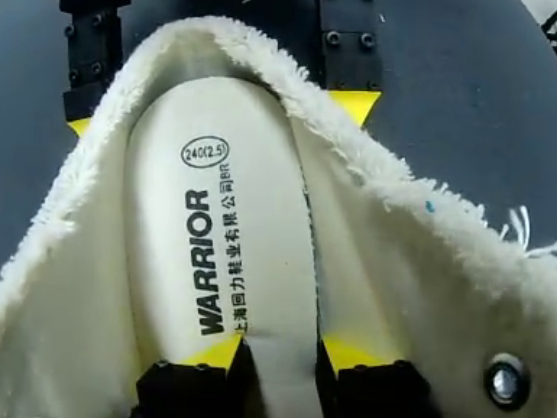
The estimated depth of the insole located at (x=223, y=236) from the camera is 103 millimetres.
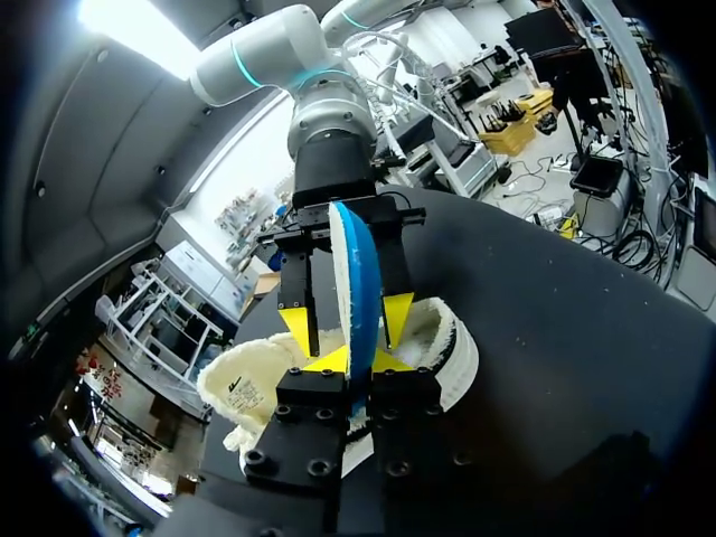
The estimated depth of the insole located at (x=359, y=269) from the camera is 72 millimetres.
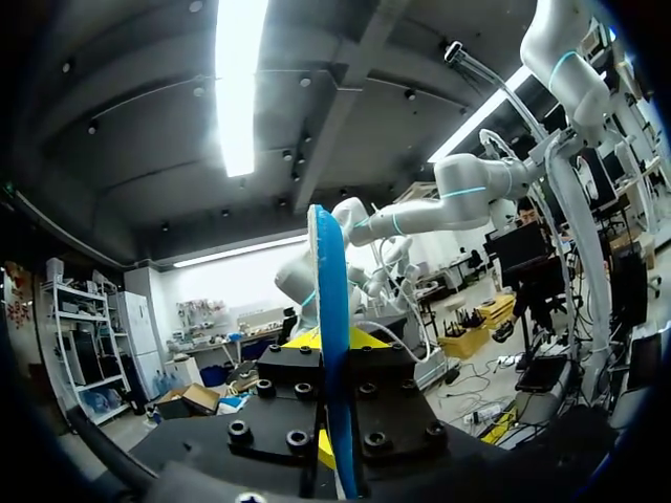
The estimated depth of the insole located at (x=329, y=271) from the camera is 86 millimetres.
